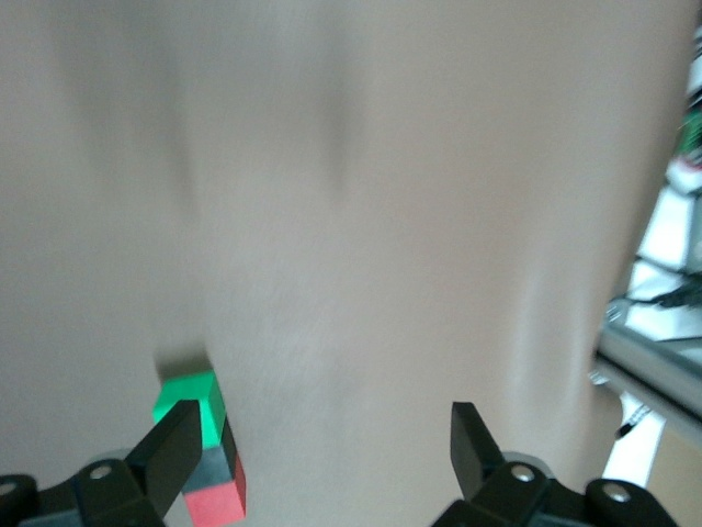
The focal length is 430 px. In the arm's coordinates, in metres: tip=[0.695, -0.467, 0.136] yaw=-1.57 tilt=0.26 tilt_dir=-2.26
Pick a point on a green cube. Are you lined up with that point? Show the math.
Green cube: at (201, 387)
Going straight down, the gripper lands at: (298, 308)
Gap right in the image ≈ -0.068 m
Gap up in the image ≈ -0.044 m
Image right, in the arm's axes = (cos(yaw), sin(yaw)) = (cos(-1.57), sin(-1.57)) = (0.001, -1.000)
Image up, in the arm's axes = (-sin(yaw), cos(yaw)) = (1.000, 0.001)
Move = gap right × image right + gap up × image up = -0.068 × (0.001, -1.000) + (-0.044) × (1.000, 0.001) = (-0.044, 0.068) m
Target = tip + move = (0.695, -0.467) + (-0.044, 0.068) = (0.651, -0.399) m
Distance to move = √((-0.044)² + 0.068²) = 0.081 m
Lined up (within 0.02 m)? 0.081 ≥ 0.02, so no
